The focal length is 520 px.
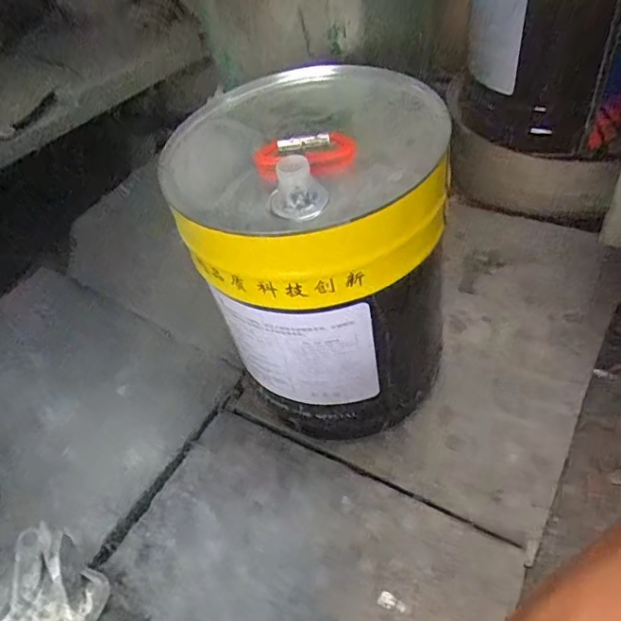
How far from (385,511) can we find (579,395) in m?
0.28

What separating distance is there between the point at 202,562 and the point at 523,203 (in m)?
0.75

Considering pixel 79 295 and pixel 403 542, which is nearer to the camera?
pixel 403 542

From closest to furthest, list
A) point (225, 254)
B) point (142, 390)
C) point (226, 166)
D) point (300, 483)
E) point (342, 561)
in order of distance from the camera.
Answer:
point (225, 254)
point (226, 166)
point (342, 561)
point (300, 483)
point (142, 390)

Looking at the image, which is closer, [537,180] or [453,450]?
[453,450]

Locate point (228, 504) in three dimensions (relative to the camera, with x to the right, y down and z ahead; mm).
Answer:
(-94, 223, 604)

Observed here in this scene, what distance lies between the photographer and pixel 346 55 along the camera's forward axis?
2.590ft

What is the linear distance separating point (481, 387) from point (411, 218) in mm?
318

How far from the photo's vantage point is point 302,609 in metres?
0.52

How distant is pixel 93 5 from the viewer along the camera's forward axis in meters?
1.17

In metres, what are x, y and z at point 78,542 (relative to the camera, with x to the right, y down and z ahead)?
(-0.268, 0.268, 0.606)

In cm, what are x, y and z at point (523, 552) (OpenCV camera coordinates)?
(21.4, 24.4, 52.9)

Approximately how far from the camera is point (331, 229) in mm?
391

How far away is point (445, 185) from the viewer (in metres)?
0.45

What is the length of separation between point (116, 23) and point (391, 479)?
46.25 inches

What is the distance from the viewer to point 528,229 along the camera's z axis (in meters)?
0.82

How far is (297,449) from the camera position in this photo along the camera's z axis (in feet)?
2.11

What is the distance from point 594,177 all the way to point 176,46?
933 mm

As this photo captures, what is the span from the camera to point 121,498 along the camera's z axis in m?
0.64

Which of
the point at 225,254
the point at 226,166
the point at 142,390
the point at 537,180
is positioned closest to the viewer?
the point at 225,254

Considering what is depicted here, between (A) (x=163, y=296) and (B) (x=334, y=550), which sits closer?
(B) (x=334, y=550)

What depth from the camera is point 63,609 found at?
18.06 inches

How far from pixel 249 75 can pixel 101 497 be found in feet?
2.28
